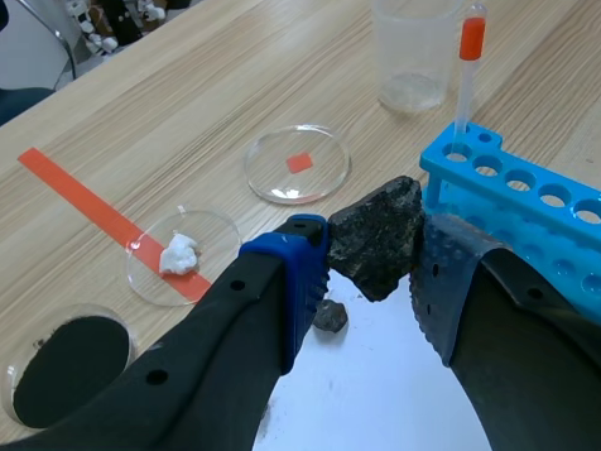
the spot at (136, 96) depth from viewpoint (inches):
21.0
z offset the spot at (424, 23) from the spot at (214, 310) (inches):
12.3
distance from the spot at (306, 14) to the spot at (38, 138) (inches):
13.0
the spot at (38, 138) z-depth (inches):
20.1
